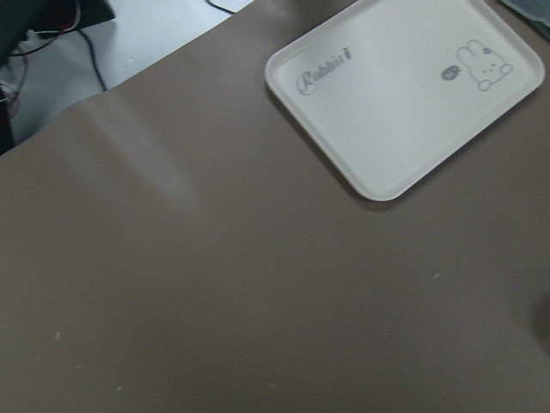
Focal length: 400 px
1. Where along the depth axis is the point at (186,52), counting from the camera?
47.3 cm
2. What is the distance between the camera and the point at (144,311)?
39.3 cm
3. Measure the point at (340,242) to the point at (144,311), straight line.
21.2 cm
